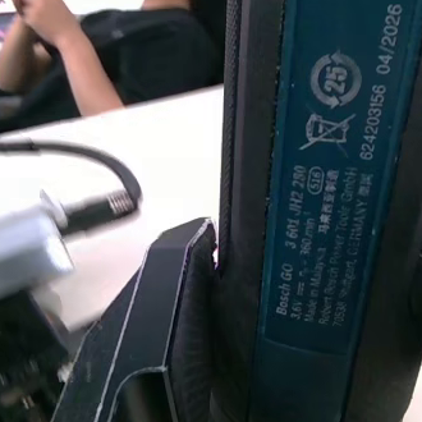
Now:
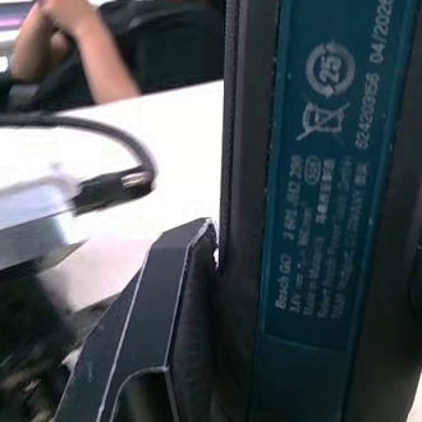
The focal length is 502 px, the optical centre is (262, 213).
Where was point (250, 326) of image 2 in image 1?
on the gripper
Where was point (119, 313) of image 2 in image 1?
on the gripper
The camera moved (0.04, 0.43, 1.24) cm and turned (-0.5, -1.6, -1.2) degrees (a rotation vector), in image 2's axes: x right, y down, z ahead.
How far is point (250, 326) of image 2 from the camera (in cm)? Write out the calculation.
Same point in image 1: it moves with the camera, so can't triangulate
Estimated depth ≈ 7.5 cm
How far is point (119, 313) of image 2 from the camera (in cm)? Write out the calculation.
Same point in image 1: it moves with the camera, so can't triangulate
Estimated depth ≈ 6.6 cm
